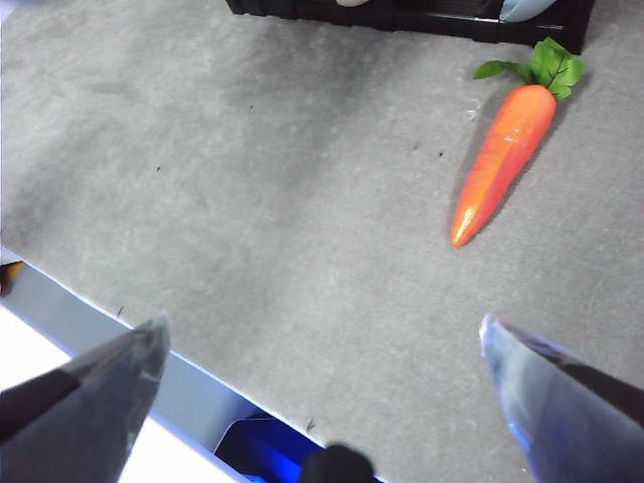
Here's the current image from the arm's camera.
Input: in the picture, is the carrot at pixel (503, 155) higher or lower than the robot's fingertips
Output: Higher
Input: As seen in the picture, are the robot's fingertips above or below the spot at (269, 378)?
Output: Above
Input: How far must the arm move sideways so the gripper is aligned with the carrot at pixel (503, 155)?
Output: Right: 13.2 centimeters
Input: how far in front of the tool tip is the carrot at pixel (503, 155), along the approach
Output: 23.0 centimeters
